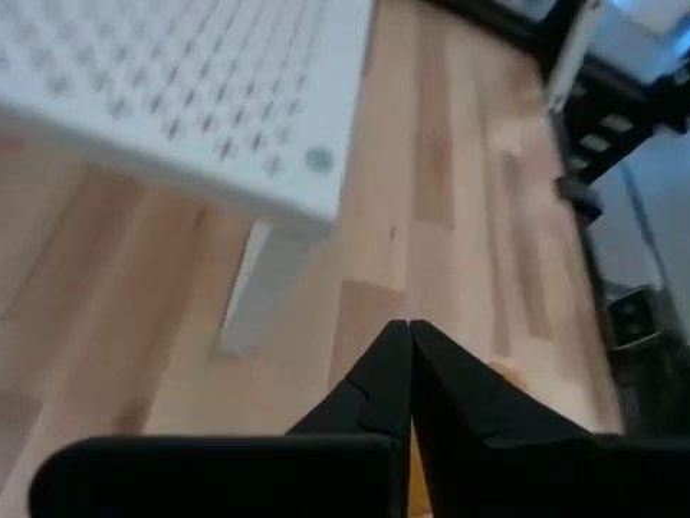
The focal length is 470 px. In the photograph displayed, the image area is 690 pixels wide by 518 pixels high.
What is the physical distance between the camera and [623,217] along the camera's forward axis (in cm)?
270.6

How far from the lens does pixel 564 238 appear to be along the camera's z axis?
461mm

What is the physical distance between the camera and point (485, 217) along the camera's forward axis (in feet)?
1.397

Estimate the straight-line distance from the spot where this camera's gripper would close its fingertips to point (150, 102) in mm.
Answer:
111

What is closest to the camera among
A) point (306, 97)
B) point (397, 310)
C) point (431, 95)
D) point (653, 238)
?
point (306, 97)

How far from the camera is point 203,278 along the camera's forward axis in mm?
283

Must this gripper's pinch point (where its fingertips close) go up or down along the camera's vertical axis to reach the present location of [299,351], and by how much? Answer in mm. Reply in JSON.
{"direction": "down", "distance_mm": 35}

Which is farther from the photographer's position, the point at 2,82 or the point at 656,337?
the point at 656,337

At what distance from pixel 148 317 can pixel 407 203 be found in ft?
0.736

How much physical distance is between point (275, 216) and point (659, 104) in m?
0.830

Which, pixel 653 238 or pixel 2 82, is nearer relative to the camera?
pixel 2 82

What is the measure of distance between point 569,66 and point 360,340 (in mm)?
537

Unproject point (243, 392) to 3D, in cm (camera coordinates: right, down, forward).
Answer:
(-5.5, 7.2, 25.5)

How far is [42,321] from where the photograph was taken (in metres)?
0.236

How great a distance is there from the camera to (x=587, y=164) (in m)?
0.822

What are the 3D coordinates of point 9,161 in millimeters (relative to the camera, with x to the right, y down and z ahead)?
(-191, -55, 274)

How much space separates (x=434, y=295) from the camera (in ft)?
1.146

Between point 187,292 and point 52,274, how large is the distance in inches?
2.66

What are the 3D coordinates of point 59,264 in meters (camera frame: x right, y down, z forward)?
(-0.152, 0.003, 0.254)

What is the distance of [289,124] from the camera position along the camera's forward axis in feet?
0.551

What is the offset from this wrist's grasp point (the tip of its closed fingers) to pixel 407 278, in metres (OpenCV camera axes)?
(0.032, -0.006, 0.239)

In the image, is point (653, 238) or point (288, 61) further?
point (653, 238)

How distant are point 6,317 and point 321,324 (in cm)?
16.3

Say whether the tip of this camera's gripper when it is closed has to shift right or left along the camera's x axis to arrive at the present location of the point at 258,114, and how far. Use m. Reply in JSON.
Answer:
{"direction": "left", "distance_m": 0.046}

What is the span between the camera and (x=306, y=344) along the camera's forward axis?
0.936 ft

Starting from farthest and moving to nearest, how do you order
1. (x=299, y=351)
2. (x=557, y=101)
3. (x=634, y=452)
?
1. (x=557, y=101)
2. (x=299, y=351)
3. (x=634, y=452)

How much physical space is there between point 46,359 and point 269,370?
0.356 ft
